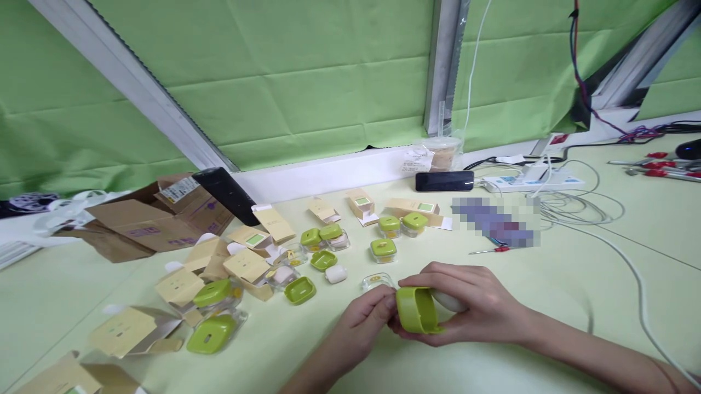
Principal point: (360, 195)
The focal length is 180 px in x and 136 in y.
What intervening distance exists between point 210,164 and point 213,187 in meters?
0.21

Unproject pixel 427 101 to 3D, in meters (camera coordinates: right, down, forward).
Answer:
(0.216, -0.400, 0.562)

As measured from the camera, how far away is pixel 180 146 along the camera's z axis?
1.640 feet

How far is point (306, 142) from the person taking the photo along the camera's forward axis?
0.61 metres

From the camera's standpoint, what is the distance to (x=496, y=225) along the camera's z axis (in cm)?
39.6

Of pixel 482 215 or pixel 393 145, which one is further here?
pixel 393 145

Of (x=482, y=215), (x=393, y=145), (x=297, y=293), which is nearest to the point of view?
(x=297, y=293)

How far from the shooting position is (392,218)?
38.3cm

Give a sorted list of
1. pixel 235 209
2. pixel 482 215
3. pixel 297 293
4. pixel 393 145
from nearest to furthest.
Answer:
pixel 297 293
pixel 482 215
pixel 235 209
pixel 393 145

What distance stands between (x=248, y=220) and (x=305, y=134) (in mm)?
394

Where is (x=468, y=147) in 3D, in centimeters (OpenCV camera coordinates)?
(37.4, -21.9, 60.5)

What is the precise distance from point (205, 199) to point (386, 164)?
56.0 cm

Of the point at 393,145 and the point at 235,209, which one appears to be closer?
the point at 235,209

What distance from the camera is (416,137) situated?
0.66 meters

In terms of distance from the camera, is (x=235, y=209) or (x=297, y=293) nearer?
(x=297, y=293)

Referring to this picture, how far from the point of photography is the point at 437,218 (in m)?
0.40

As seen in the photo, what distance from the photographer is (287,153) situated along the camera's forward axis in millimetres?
629

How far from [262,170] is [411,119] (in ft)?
1.84

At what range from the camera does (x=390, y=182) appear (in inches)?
24.79

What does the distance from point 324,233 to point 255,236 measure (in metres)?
0.17

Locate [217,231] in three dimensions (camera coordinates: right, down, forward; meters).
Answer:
(-0.401, 0.134, 0.492)

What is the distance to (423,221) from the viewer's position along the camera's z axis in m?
0.36

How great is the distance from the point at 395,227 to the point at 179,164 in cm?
75.2
